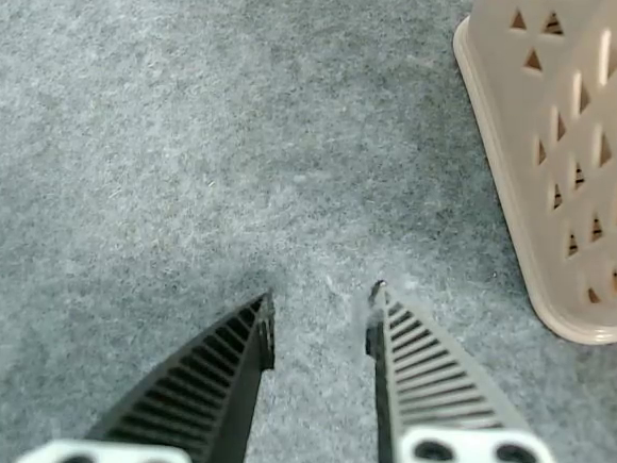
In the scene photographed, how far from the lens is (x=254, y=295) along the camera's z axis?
0.595 ft

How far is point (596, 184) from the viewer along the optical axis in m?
0.125

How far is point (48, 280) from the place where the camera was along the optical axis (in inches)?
7.49

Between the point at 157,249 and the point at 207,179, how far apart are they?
0.035 m

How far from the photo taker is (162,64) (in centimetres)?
21.8

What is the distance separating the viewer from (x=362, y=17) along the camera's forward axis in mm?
217

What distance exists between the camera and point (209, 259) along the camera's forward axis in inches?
7.38

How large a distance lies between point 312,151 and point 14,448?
157 mm

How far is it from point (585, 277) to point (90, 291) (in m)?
0.172

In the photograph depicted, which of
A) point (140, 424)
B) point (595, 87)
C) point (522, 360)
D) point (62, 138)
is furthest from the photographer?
point (62, 138)

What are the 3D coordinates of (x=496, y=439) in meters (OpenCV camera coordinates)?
(0.029, 0.032, 0.074)

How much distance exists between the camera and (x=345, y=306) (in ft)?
0.583

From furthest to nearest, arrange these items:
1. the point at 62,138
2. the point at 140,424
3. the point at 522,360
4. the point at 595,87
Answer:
the point at 62,138 > the point at 522,360 > the point at 595,87 > the point at 140,424

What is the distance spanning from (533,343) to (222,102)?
0.154 m

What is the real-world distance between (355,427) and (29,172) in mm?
170

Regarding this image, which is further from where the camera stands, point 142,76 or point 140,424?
point 142,76

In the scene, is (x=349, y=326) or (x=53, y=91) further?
(x=53, y=91)

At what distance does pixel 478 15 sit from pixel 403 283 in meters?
0.104

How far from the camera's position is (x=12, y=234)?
0.198m

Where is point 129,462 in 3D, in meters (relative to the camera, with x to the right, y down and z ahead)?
(-0.027, 0.035, 0.073)

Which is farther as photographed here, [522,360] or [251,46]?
[251,46]

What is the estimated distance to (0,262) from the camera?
194mm

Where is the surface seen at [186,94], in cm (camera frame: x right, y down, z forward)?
(-5.4, -6.0, 21.2)
